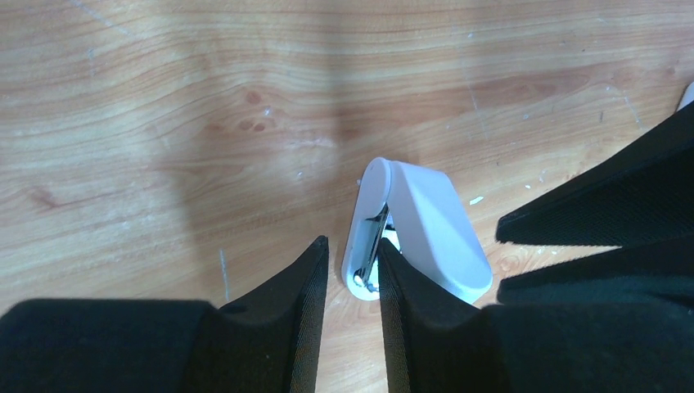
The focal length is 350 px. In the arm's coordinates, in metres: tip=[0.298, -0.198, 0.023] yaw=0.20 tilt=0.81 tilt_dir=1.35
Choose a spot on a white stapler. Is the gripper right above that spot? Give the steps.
White stapler: pixel (426, 222)
Where the gripper would land: (344, 239)
Gap right in the image: about 0.010 m
Gap up in the image: about 0.016 m
Image right, in the arm's axes = (cos(yaw), sin(yaw)) = (cos(0.20), sin(0.20)) = (0.980, 0.199)
Image up, in the arm's axes = (-sin(yaw), cos(yaw)) = (-0.199, 0.980)
Move = gap right * image right + gap up * image up = 0.010 * (0.980, 0.199) + 0.016 * (-0.199, 0.980) = (0.007, 0.018) m
Target = tip + move = (0.298, -0.198) + (0.007, 0.018) = (0.305, -0.180) m
Distance to move = sqrt(0.007^2 + 0.018^2) = 0.019 m
Lined up (within 0.02 m)? 0.019 < 0.02, so yes
